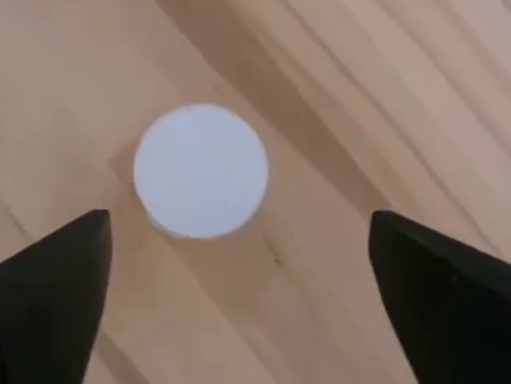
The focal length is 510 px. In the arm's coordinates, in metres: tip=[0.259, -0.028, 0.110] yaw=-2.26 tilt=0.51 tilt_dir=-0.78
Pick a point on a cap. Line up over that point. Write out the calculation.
Cap: pixel (201, 170)
Spot straight below the gripper: (224, 225)
Gap right in the image ≈ -0.007 m
Gap up in the image ≈ 0.018 m
Image right, in the arm's axes = (cos(yaw), sin(yaw)) = (cos(-2.26), sin(-2.26)) = (-0.636, -0.772)
Image up, in the arm's axes = (-sin(yaw), cos(yaw)) = (0.772, -0.636)
Move = gap right × image right + gap up × image up = -0.007 × (-0.636, -0.772) + 0.018 × (0.772, -0.636) = (0.018, -0.006) m
Target = tip + move = (0.259, -0.028) + (0.018, -0.006) = (0.277, -0.034) m
Length of the move = √(0.018² + (-0.006)²) = 0.019 m
Lined up to begin with (within 0.02 m)? 0.019 < 0.02, so yes
